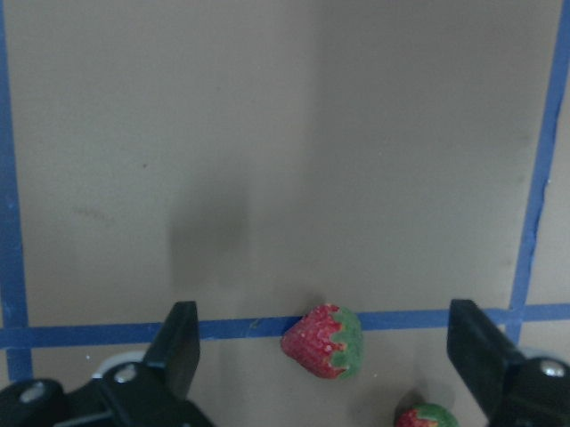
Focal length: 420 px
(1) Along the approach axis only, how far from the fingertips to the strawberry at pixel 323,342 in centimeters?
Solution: 0.9cm
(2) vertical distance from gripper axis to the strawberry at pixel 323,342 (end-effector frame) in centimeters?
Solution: down by 1.7cm
